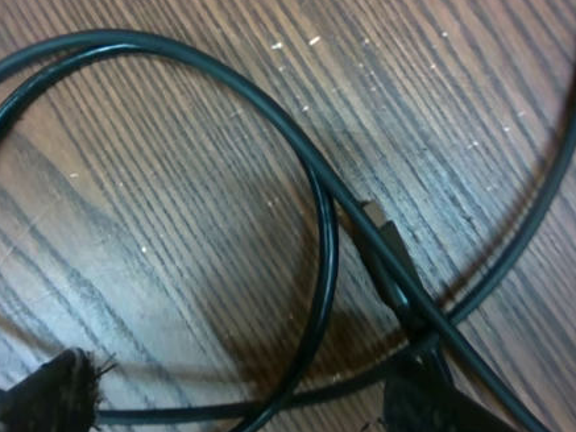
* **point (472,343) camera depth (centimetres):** 12.8
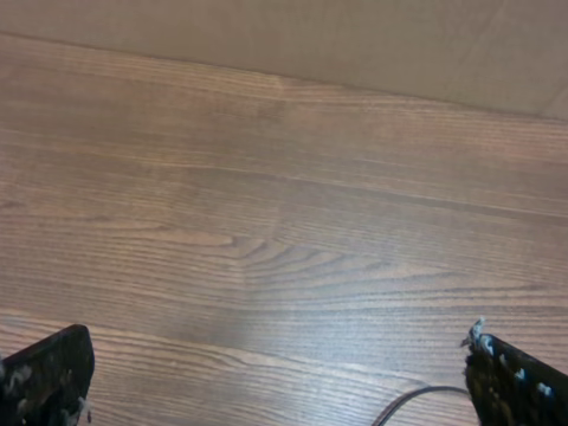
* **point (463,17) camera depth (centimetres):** 44.0
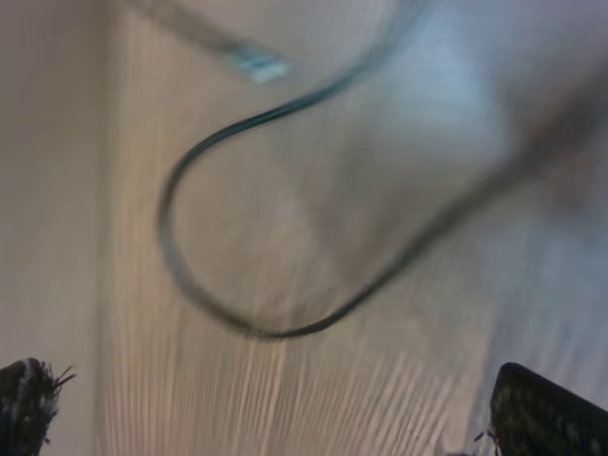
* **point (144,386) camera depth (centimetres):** 35.3
